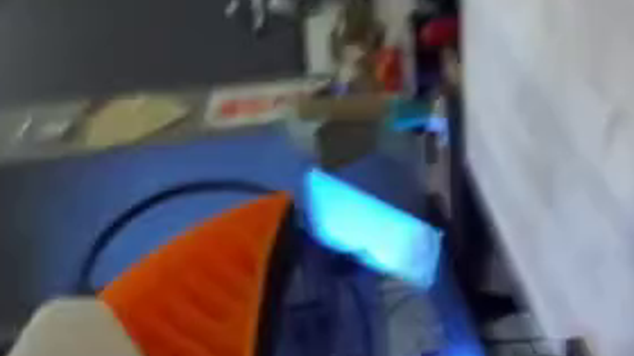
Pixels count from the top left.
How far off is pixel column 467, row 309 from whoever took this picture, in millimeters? roughly 1199 millimeters
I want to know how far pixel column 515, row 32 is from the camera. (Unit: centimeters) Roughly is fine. roughly 65 centimeters
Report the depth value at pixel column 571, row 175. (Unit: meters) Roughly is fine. roughly 0.56 meters
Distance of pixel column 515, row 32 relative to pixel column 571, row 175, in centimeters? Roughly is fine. roughly 15 centimeters
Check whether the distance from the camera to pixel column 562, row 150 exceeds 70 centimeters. no
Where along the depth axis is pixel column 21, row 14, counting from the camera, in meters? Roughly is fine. roughly 4.29 meters
